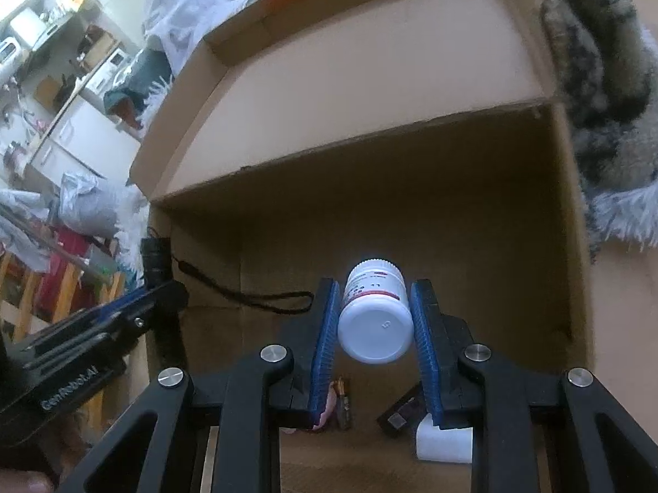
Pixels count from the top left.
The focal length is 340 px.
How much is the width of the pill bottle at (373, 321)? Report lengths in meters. 0.022
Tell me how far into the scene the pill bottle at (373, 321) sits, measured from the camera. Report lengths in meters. 0.103
